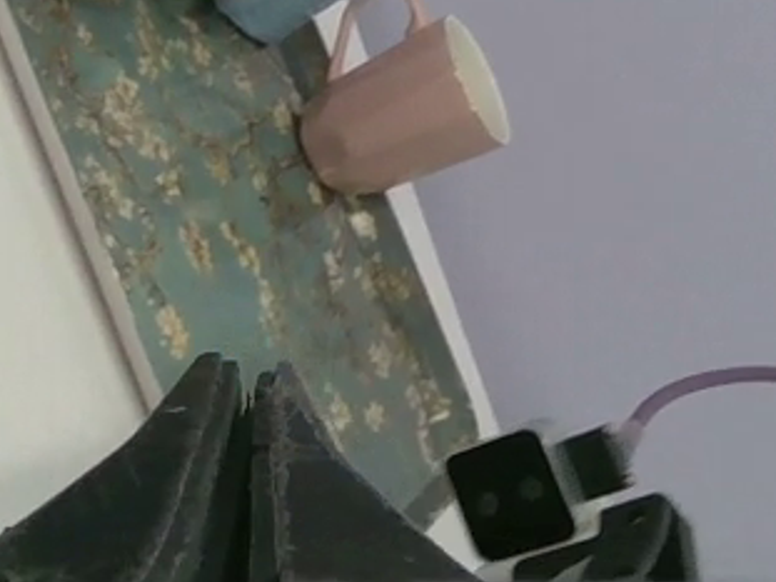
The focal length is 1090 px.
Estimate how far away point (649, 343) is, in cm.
77.7
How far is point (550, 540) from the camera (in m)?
0.369
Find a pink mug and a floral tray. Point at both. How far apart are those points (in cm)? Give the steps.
Pink mug: at (402, 116), depth ≈ 63.0 cm
Floral tray: at (255, 266), depth ≈ 58.1 cm
Difference across the image ≈ 12.1 cm
Depth difference = 63.0 - 58.1 = 4.9 cm
Total distance = √(difference across the image² + depth difference²) = √(12.1² + 4.9²) = 13.1 cm
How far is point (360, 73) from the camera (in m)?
0.652
